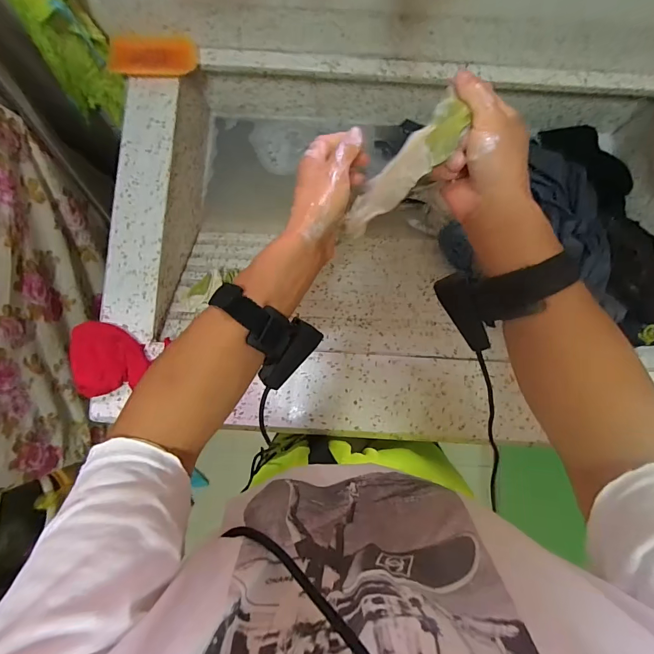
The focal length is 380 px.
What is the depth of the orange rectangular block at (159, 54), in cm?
58.2
